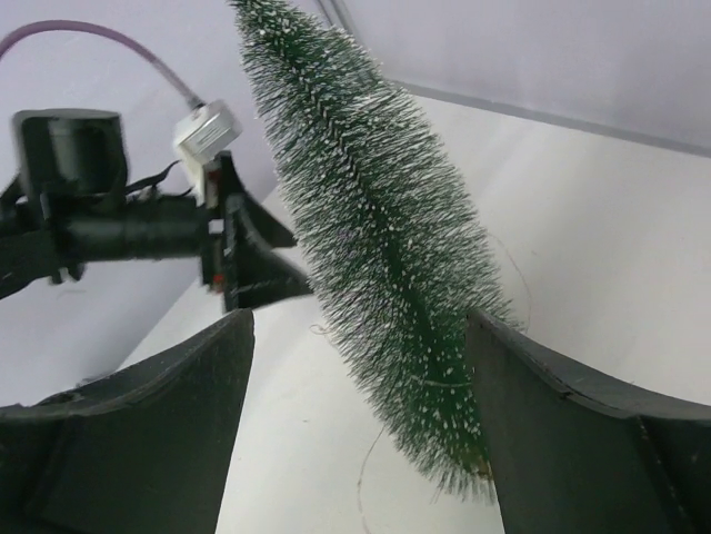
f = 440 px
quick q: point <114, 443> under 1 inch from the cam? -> Nope
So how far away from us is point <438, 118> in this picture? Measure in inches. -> 26.3
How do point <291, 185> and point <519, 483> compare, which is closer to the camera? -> point <519, 483>
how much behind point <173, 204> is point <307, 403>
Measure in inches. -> 6.1
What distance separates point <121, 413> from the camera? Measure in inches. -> 2.8
